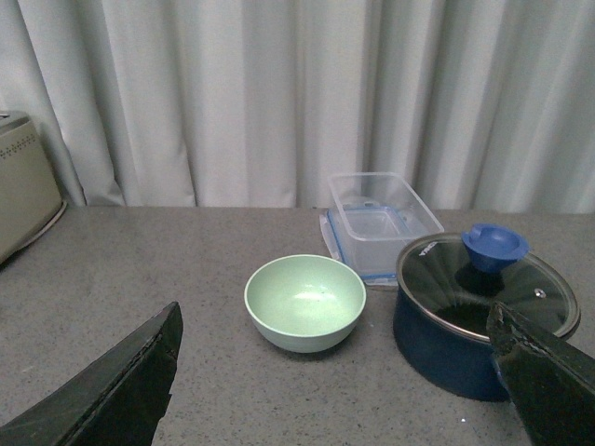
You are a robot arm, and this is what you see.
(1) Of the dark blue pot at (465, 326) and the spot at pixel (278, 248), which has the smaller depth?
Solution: dark blue pot at (465, 326)
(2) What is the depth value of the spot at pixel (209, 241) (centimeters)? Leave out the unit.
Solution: 60.1
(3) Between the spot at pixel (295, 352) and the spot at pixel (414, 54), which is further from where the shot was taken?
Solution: spot at pixel (414, 54)
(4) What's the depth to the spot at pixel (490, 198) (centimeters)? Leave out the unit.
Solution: 70.5
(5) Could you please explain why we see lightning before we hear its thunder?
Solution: Light travels much faster than sound, so the flash reaches us first.
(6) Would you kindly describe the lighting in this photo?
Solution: Soft and fairly even
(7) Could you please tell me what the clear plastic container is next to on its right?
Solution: The clear plastic container is next to a dark blue pot with a glass lid.
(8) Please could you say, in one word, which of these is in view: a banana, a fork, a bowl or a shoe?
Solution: Bowl
